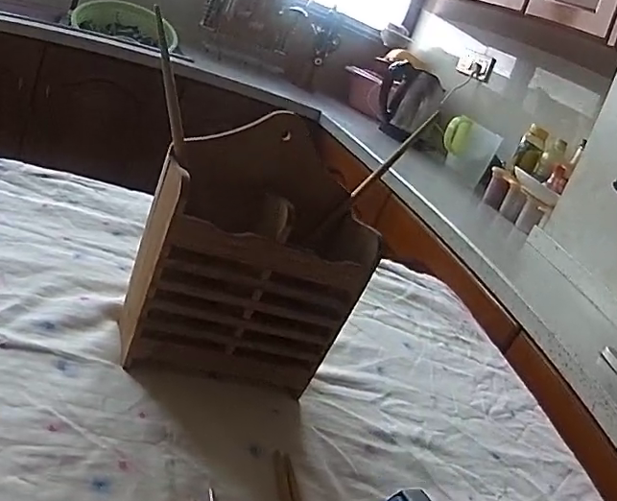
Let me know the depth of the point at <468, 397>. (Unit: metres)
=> Approx. 0.58 m.
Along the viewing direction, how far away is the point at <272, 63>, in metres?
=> Approx. 1.86 m.
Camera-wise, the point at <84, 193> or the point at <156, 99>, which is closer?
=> The point at <84, 193>.
